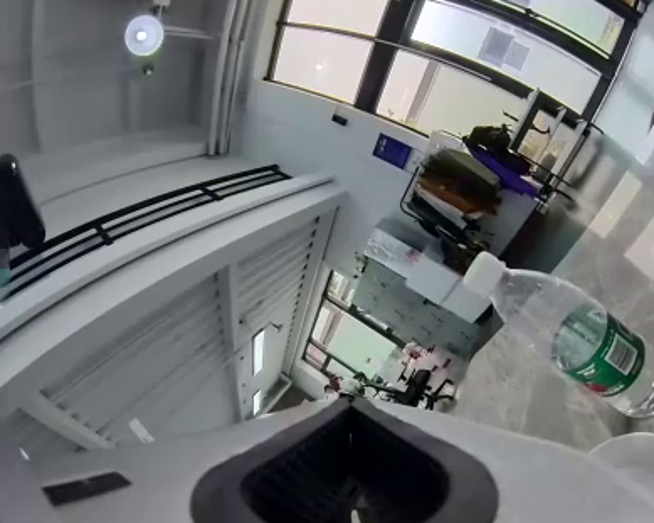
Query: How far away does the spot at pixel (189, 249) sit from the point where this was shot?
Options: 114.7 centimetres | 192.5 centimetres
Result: 192.5 centimetres
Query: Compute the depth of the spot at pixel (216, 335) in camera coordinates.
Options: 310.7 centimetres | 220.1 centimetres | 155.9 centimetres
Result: 310.7 centimetres
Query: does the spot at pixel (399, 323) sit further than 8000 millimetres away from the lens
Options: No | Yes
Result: No
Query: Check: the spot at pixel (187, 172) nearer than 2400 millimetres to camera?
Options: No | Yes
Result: No
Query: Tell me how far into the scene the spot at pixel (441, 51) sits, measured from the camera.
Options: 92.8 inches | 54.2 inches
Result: 92.8 inches
